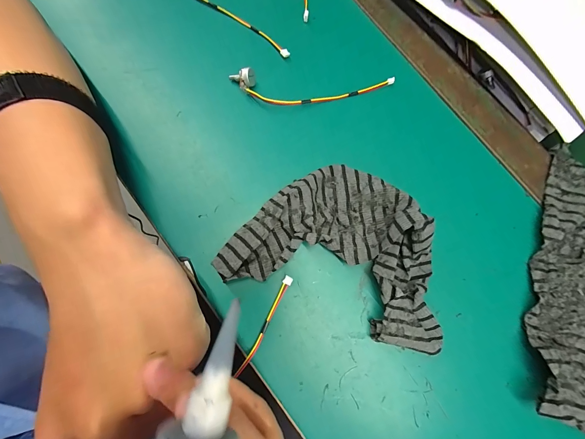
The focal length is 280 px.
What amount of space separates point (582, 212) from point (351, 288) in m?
0.234

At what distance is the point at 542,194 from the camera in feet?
0.887

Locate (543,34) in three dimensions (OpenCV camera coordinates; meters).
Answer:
(0.231, -0.170, 0.254)

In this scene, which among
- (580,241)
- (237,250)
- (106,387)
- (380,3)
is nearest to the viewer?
(106,387)

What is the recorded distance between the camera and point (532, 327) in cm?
24.7

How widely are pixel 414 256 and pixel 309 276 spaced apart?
3.68 inches

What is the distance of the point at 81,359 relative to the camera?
130 millimetres

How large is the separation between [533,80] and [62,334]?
0.416m

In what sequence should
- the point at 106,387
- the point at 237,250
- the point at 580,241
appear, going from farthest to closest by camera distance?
the point at 580,241, the point at 237,250, the point at 106,387

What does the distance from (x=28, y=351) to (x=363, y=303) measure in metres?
0.282

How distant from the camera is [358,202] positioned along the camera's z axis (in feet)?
0.814

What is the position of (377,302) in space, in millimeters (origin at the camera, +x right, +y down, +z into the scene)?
(75, 73, 243)

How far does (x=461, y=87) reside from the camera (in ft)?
0.945

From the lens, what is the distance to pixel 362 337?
0.236m

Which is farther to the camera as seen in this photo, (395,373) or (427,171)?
(427,171)

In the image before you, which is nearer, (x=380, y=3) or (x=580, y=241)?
(x=580, y=241)

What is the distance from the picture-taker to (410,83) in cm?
28.3

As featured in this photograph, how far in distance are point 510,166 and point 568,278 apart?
11.3cm

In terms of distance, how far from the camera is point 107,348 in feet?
0.431

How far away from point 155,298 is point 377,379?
0.190 meters

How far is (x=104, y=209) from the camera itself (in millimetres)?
149

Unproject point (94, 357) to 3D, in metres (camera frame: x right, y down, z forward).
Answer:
(-0.093, 0.065, 0.130)

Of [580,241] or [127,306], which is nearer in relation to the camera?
[127,306]
